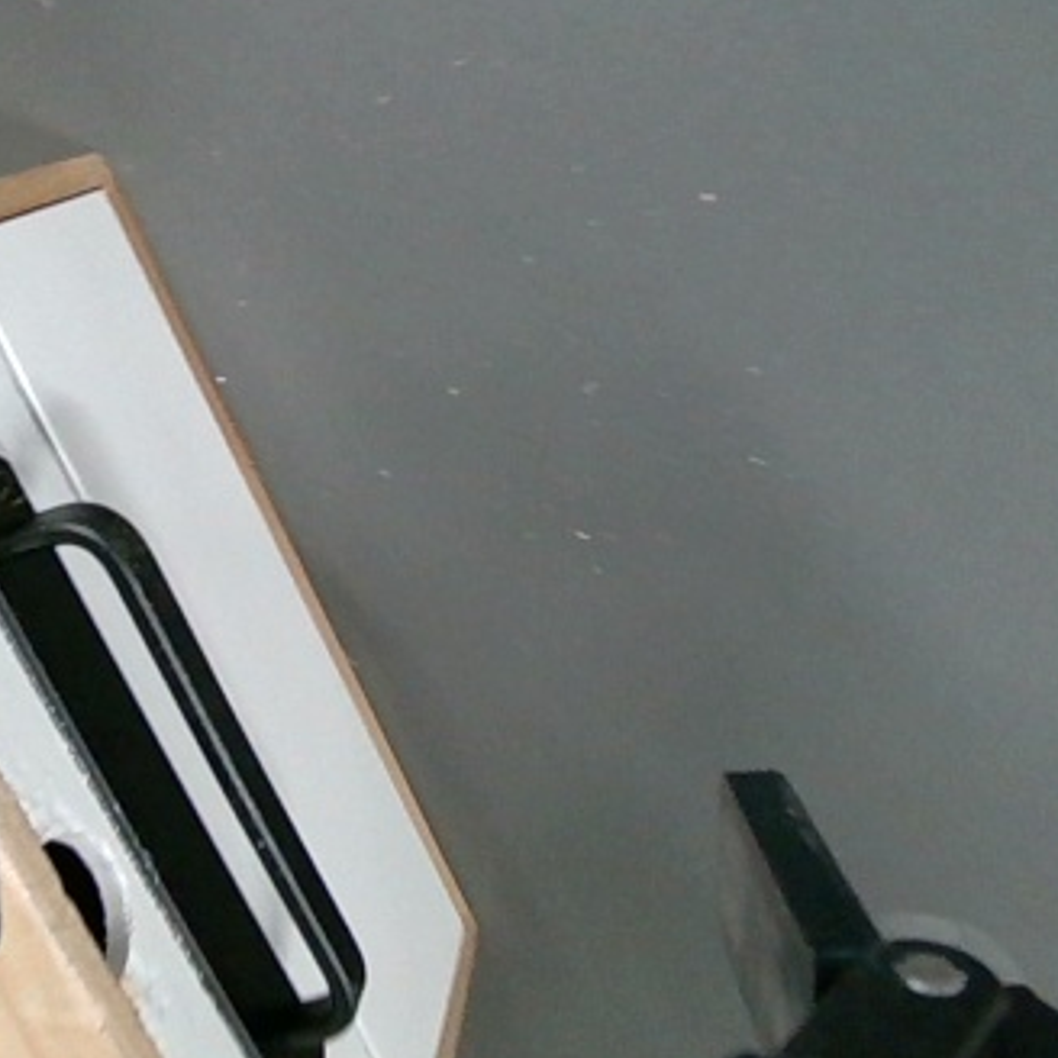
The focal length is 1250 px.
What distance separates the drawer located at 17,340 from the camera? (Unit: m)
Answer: 0.351 metres.
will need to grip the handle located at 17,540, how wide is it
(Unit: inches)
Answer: 1.6 inches.
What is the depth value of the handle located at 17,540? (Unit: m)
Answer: 0.306 metres.
